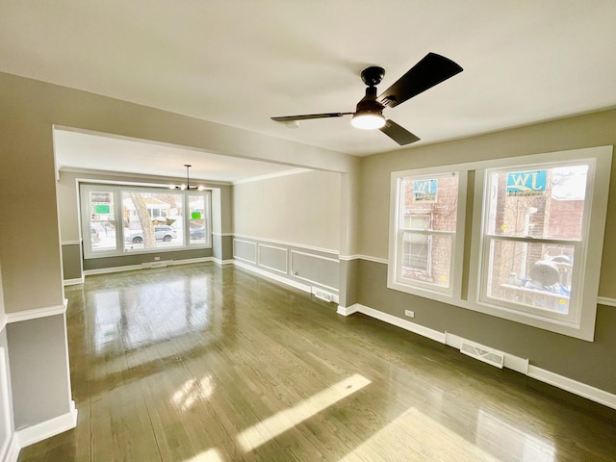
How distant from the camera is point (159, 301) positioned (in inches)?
179

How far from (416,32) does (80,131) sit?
7.86 ft

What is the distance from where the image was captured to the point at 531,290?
2.59 meters

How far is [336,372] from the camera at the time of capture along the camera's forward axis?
8.54 feet

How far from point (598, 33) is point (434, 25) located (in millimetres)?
804

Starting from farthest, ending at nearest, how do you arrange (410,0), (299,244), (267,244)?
(267,244)
(299,244)
(410,0)

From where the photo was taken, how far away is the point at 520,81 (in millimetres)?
1683

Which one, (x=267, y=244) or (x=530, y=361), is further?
(x=267, y=244)

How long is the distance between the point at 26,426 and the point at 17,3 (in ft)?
8.43

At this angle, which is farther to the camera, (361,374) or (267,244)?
(267,244)

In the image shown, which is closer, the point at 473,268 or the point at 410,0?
the point at 410,0

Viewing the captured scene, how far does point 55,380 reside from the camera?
1.86 m

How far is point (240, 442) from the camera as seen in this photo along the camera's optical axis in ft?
5.95

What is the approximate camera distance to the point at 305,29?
4.08ft

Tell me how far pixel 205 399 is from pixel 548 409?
292cm

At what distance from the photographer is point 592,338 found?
221cm

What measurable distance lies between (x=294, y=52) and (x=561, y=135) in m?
2.56

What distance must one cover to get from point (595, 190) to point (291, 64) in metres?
2.72

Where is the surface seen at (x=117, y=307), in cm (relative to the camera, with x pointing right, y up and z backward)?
(-319, -128, -424)

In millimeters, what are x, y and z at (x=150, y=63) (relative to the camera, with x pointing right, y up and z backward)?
(-959, 1023, -1540)

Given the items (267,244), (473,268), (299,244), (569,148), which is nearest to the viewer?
(569,148)

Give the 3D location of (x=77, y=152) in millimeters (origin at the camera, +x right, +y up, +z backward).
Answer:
(-3591, 1222, -3938)

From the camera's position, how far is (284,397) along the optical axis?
2.26 m
